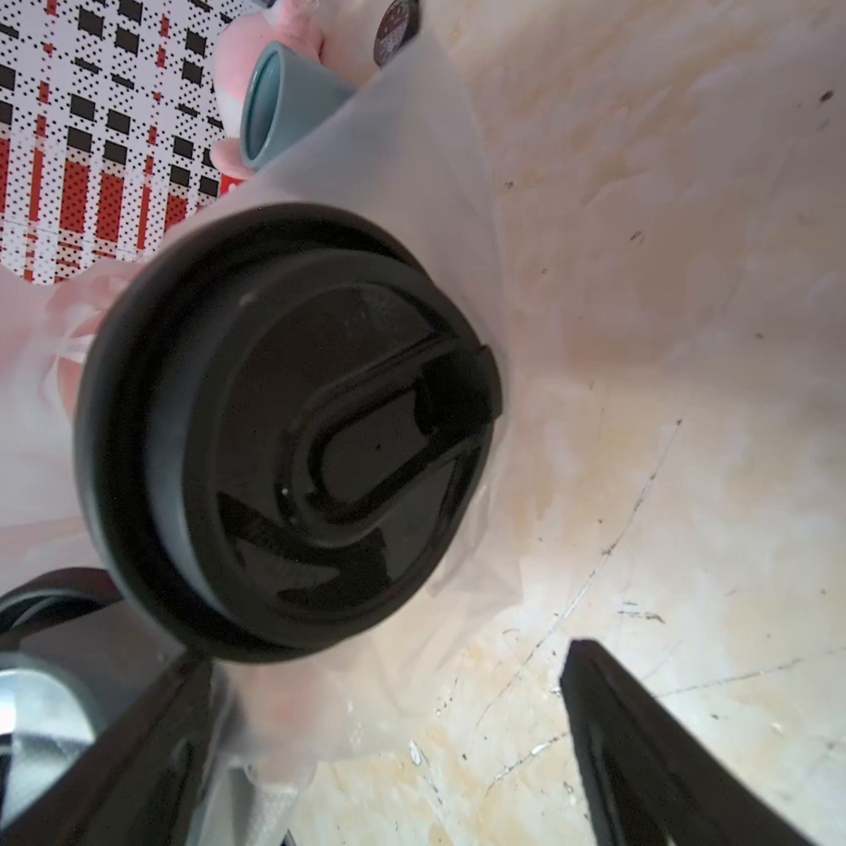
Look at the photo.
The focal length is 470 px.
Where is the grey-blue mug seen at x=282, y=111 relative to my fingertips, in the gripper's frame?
Left 6.9 centimeters, then up 11.6 centimeters, then forward 29.1 centimeters.
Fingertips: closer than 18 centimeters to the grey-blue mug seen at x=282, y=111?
No.
